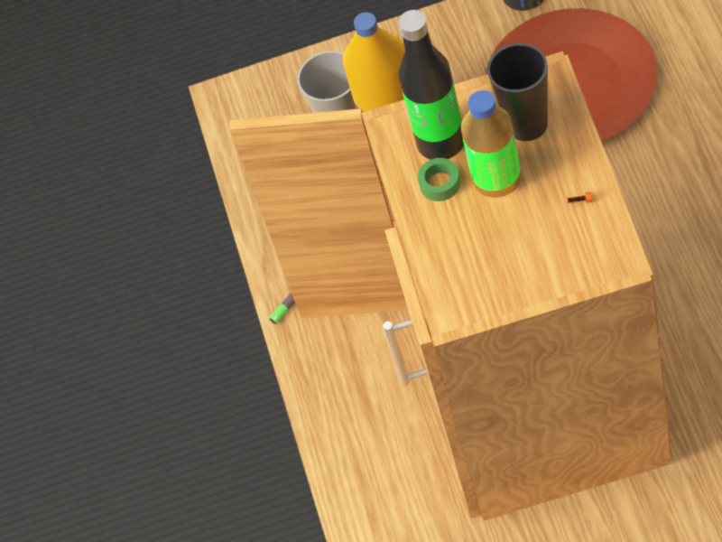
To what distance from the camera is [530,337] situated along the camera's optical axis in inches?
96.66

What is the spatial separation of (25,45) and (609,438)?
7.305 ft

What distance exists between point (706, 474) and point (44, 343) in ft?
5.675

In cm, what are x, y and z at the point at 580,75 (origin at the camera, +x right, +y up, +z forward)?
(32.4, 28.8, 315.5)

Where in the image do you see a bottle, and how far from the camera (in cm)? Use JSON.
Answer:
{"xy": [429, 91], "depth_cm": 243.8}

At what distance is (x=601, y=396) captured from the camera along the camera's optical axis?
261.0 cm

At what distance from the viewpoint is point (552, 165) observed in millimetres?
2522

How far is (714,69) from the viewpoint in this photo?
123.05 inches

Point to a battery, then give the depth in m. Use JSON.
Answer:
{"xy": [282, 309], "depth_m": 3.017}

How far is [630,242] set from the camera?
2.449 metres

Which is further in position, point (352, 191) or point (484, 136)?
point (352, 191)

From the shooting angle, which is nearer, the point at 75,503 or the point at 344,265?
the point at 344,265

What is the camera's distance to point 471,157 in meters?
2.459

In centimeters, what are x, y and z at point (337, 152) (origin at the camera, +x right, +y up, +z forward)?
(-2.9, 14.8, 267.0)

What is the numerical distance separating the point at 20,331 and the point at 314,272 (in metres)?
1.401

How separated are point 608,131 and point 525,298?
707 millimetres

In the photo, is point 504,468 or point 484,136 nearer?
point 484,136

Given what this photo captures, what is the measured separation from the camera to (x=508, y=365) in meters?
2.495

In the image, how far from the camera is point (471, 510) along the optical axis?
279.3cm
